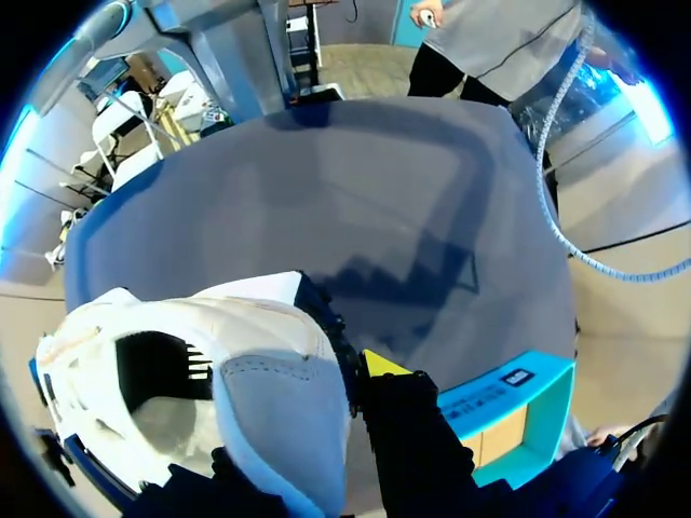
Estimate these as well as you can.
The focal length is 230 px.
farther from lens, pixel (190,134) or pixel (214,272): pixel (190,134)
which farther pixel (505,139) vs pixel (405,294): pixel (505,139)
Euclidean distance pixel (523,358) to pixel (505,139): 54.3 cm
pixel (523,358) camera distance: 33.3 cm
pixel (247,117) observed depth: 67.7 cm
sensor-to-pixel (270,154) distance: 40.0 cm
